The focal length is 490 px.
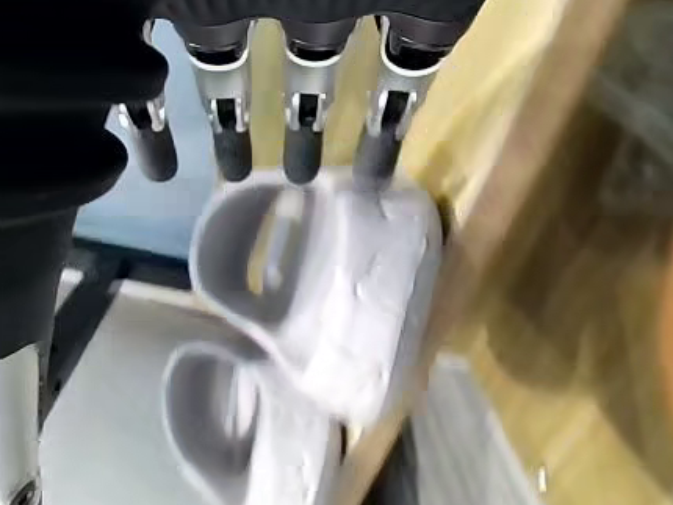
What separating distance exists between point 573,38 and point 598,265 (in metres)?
0.297

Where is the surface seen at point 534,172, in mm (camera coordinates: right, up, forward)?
(56, 23, 149)

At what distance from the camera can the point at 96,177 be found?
0.196 feet

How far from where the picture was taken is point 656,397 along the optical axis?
34.0 centimetres

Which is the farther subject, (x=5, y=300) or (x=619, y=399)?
(x=619, y=399)

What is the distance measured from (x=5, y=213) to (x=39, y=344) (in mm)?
28

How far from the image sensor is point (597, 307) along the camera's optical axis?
392 millimetres

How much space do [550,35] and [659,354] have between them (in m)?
0.283

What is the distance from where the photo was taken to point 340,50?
4.87 inches

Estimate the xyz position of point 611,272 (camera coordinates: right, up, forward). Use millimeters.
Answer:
(193, -15, 377)

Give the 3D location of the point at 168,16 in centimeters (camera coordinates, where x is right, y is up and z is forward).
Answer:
(-2.7, 3.7, 7.7)

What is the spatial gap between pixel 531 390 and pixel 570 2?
41.1 cm

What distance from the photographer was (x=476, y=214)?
156 mm

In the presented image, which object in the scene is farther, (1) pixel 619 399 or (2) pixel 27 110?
(1) pixel 619 399

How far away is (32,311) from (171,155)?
99 mm

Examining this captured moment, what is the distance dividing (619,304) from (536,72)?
289 millimetres

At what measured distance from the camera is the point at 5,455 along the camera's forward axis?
0.236ft

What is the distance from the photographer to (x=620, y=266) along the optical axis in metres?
0.371

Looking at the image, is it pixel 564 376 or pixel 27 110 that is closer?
pixel 27 110

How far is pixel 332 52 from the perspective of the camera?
122 millimetres

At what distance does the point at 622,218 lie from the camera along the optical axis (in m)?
0.368
